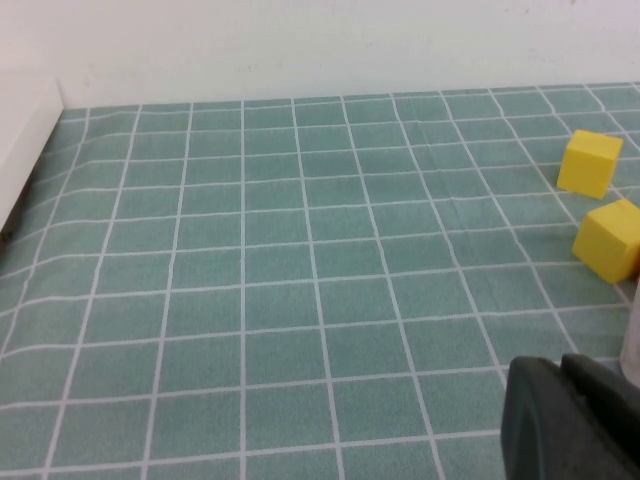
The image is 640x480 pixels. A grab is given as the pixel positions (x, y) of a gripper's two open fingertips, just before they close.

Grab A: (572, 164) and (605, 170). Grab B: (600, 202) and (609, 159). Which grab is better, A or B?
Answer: B

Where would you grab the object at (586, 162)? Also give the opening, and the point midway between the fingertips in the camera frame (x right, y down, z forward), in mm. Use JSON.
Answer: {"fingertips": [[548, 165], [624, 184]], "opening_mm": 58, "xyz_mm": [211, -58, 492]}

